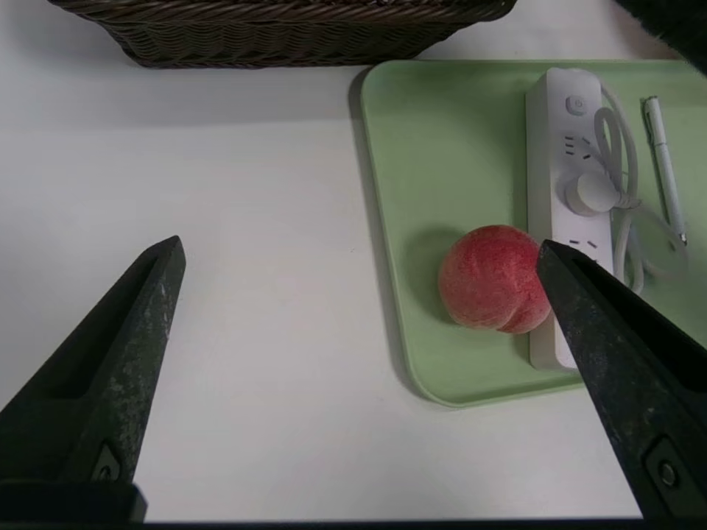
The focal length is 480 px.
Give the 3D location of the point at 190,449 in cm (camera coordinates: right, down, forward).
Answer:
(-10.0, 11.3, 28.4)

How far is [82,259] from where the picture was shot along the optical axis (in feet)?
0.981

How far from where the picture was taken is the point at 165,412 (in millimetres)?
286

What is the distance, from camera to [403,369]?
1.076 ft

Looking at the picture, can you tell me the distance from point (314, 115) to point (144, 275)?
28.9 centimetres

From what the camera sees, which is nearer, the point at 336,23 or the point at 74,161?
the point at 336,23

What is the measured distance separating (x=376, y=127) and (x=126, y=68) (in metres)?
0.193

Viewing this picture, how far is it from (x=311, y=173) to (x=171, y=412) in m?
0.190

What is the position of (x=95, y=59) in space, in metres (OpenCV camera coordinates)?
(-0.191, -0.152, 0.338)

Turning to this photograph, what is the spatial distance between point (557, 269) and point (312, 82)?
0.999ft

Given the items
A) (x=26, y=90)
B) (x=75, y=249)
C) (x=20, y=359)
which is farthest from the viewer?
(x=26, y=90)

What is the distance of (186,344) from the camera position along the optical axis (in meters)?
0.300

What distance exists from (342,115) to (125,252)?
0.190m

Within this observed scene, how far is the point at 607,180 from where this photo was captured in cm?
34.9

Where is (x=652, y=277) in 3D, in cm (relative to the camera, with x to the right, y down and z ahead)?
(23.8, 1.0, 39.2)

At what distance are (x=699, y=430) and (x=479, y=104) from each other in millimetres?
367

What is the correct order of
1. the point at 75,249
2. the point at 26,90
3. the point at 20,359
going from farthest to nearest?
1. the point at 26,90
2. the point at 75,249
3. the point at 20,359

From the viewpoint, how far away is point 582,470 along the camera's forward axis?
0.337 metres

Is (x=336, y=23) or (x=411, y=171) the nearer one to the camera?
(x=336, y=23)

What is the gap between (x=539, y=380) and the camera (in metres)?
0.346

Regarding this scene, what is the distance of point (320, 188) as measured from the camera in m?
0.350

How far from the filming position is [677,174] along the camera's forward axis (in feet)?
1.397
